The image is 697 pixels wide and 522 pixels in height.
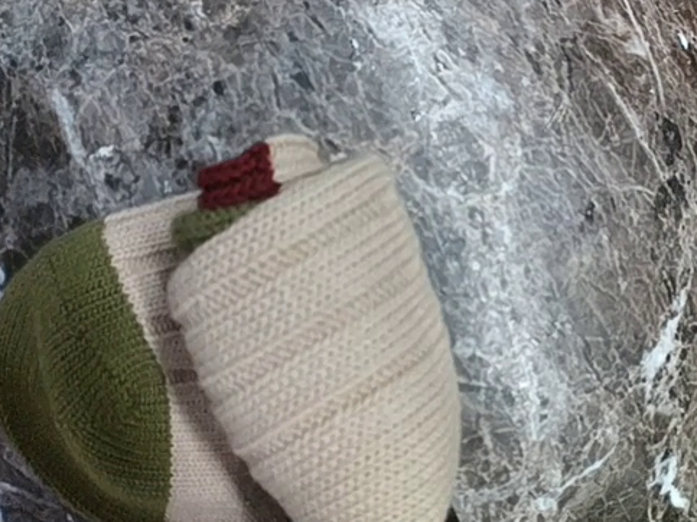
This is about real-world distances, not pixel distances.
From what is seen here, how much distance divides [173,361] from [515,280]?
7.3 centimetres

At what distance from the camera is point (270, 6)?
0.309 ft

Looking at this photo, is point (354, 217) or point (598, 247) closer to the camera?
point (354, 217)

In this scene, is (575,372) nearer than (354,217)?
No

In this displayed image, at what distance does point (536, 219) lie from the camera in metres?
0.11

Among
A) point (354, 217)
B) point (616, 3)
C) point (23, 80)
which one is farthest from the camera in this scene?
point (616, 3)

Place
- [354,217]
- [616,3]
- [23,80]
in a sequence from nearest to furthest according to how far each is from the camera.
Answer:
[354,217], [23,80], [616,3]

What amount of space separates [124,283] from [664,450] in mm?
145

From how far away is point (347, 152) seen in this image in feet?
0.32

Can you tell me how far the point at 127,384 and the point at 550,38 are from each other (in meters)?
0.12

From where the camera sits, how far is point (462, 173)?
10.3cm

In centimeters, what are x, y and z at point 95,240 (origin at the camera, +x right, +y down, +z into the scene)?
(-4.4, -0.3, 7.9)

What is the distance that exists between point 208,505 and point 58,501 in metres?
0.04

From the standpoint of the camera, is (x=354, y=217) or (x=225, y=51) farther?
(x=225, y=51)

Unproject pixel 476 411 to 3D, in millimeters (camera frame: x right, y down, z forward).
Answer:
(29, 34, 106)

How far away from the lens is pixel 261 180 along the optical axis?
64 mm

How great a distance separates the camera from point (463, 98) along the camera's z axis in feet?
0.34

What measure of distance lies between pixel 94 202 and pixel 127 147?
0.01 m

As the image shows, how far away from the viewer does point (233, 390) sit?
0.202 ft

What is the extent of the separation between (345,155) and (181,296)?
0.05 metres

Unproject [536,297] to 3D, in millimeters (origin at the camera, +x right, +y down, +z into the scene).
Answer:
(42, 9, 107)

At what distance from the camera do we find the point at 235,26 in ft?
0.31

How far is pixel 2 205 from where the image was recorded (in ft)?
0.29
